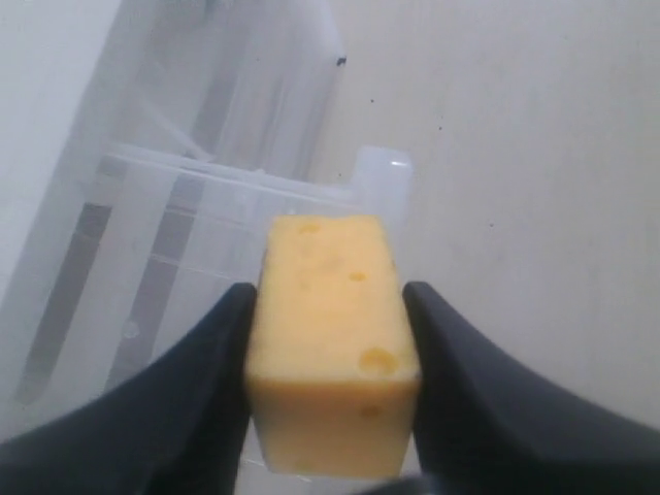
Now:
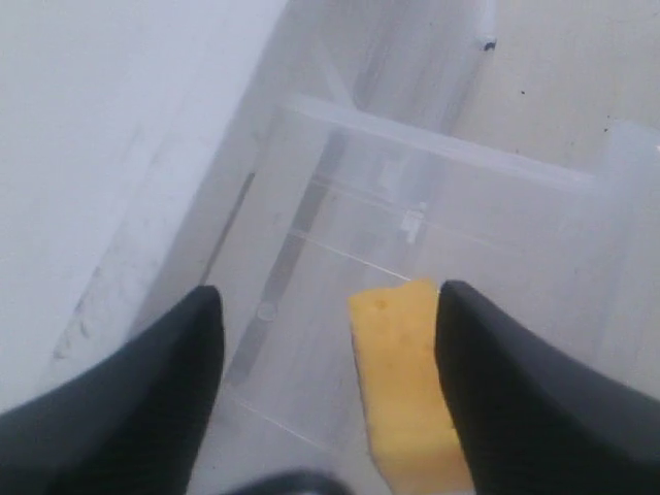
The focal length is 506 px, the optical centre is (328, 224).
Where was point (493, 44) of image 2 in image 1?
[344, 59]
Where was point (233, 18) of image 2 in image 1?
[52, 82]
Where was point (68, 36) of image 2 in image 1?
out of view
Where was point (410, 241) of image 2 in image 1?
hidden
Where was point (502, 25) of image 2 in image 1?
[351, 41]
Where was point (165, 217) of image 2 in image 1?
out of view
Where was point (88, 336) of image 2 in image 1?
out of view
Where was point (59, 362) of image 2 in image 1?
out of view
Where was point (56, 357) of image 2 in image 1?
out of view
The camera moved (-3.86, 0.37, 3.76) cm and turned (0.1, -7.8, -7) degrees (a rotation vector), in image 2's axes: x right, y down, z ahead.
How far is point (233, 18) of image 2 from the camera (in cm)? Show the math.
Same point in image 1: (52, 82)
Lens distortion: small
With the camera's turn undone = (52, 82) rotated by (-0.1, 7.8, 7) degrees = (153, 65)
Parallax in x = 153 - 233 = -80 px
Pixels from centre = 153 - 328 = -175 px
Depth = (focal length * move right - pixels from centre * move ahead) / parallax = (506 * (-3.86) - (-175) * 3.76) / (-80) = (-1953.16 - (-658)) / (-80) = -1295.16 / (-80) = 16.2 cm
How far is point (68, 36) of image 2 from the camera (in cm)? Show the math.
Same point in image 1: out of view, so can't triangulate
Estimated depth: about 19.8 cm
